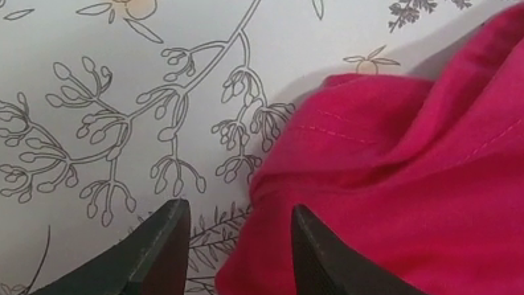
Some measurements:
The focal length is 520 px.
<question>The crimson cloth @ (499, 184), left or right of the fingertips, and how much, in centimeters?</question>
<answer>8.1 to the right</answer>
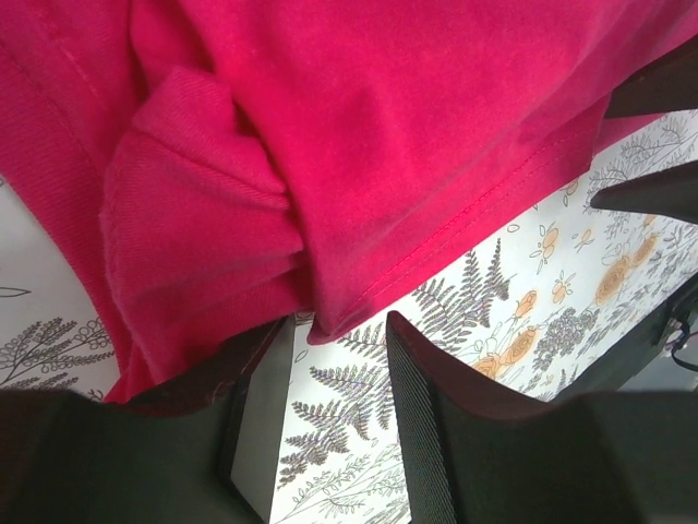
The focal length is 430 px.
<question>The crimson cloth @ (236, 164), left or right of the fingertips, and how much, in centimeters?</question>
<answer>2.1 to the left</answer>
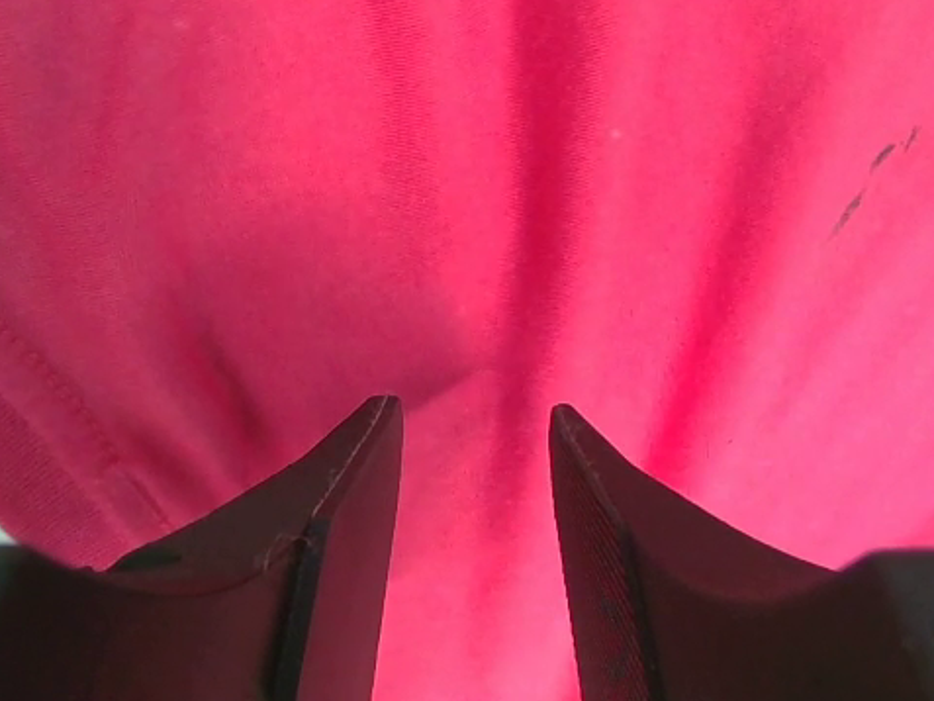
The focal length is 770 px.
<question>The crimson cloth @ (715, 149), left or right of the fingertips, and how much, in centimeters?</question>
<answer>5.2 to the right</answer>
